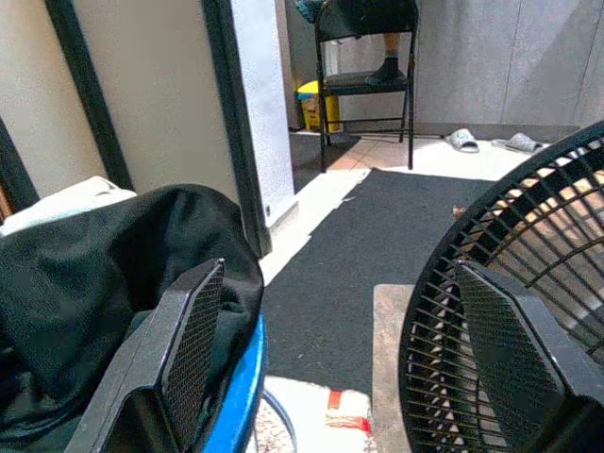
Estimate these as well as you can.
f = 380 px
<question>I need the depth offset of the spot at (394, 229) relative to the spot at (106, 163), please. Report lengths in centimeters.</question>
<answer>35.1</answer>
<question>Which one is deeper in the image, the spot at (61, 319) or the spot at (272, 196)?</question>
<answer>spot at (272, 196)</answer>
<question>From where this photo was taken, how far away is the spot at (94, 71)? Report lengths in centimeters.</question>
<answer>80.7</answer>
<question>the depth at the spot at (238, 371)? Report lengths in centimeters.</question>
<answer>17.6</answer>
